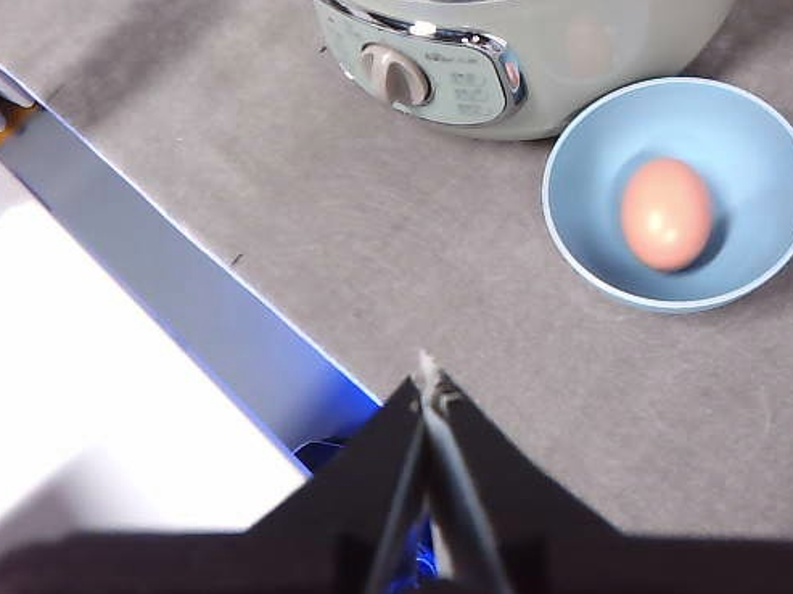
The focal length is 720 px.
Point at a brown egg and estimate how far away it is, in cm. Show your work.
Location: (665, 205)
Edges: (666, 158), (666, 271)
Size in the image = 271 - 158 = 113 px
Actual size: about 5.7 cm
Depth = focal length * actual size / size in the image = 720 * 5.7 / 113 = 36.3 cm
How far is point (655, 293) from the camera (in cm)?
35.0
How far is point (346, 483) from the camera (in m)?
0.090
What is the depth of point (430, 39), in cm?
33.0
